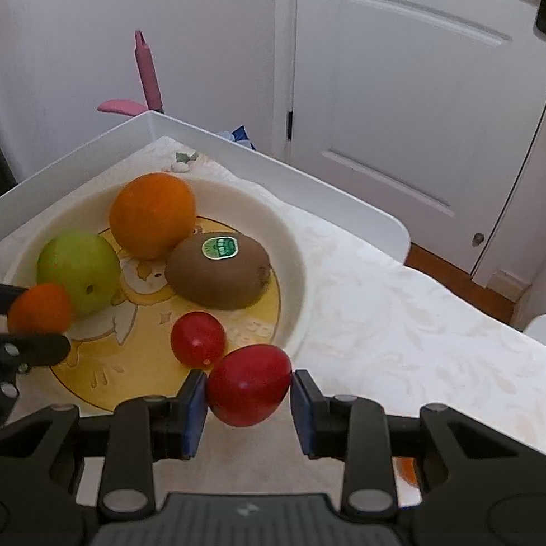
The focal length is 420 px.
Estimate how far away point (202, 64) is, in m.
0.99
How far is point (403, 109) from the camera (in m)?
1.05
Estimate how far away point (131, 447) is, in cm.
7.4
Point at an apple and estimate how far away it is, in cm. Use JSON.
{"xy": [80, 262], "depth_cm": 23.2}
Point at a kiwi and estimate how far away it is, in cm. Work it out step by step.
Pixel: (211, 269)
Edge pixels: (165, 270), (269, 270)
Apparent size = 269 - 165 = 104 px
Real size ~ 6.5 cm
Distance from the camera = focal length * real size / apparent size = 420 * 6.5 / 104 = 26.2 cm
